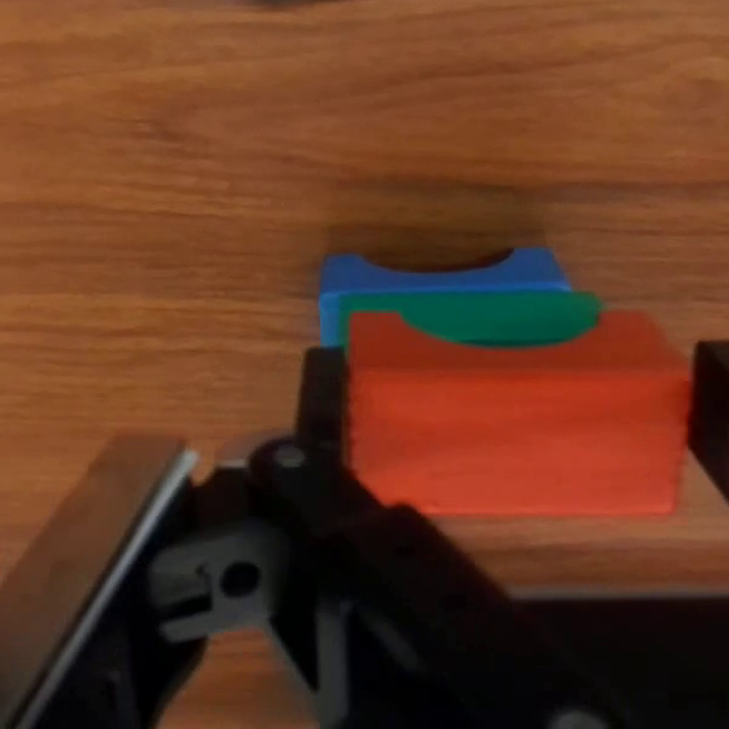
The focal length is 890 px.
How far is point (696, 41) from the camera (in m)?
0.22
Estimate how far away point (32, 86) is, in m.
0.23
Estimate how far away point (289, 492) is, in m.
0.11
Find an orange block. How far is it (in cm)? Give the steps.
Pixel: (493, 430)
Edges: (518, 347), (518, 514)
Size in pixels = 514 - 347 = 167 px
Physical size: about 3.1 cm
Distance from the camera = focal length * physical size / size in pixels = 890 * 3.1 / 167 = 16.5 cm
